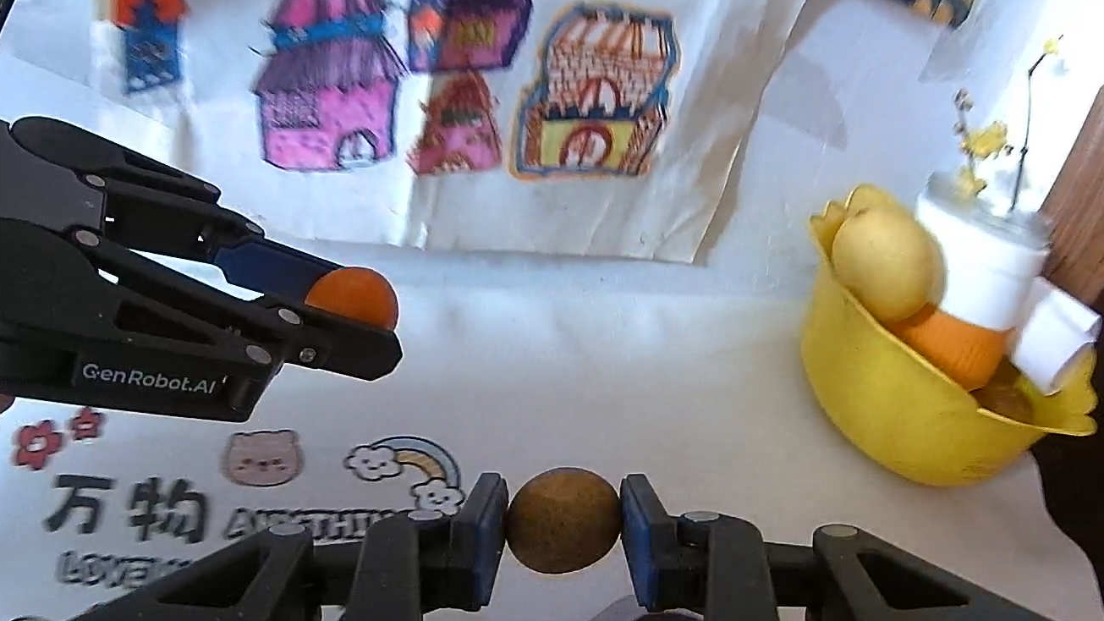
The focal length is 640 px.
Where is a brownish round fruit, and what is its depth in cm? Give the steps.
Location: (565, 519)
Opposite edges: (558, 468), (567, 573)
Apparent span = √((567 - 558)² + (573 - 468)²) = 105 px
Real span ≈ 2.4 cm
Depth = focal length × real span / apparent span = 640 × 2.4 / 105 = 14.6 cm
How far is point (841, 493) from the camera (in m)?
0.320
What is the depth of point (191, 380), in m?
0.124
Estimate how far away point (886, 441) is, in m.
0.312
